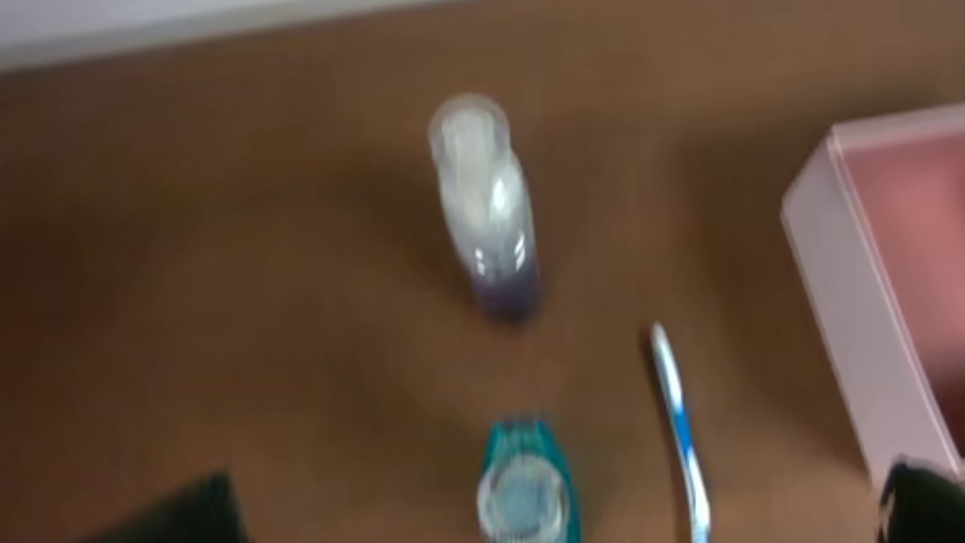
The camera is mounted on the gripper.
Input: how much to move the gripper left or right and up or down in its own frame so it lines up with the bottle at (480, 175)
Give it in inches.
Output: 1.6 to the left and 0.9 down
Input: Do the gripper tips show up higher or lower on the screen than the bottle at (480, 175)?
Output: lower
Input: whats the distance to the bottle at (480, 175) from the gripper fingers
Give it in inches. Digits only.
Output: 8.6
